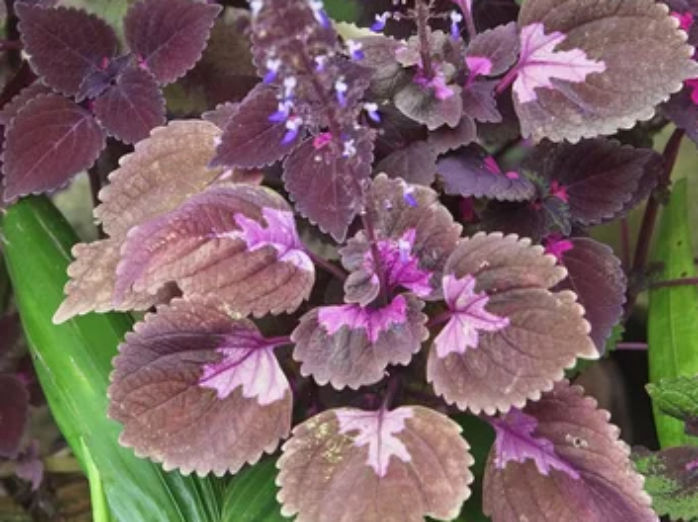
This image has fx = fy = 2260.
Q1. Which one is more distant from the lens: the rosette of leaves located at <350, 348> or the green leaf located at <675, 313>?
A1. green leaf

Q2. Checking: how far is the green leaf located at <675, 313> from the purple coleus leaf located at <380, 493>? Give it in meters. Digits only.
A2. 0.253

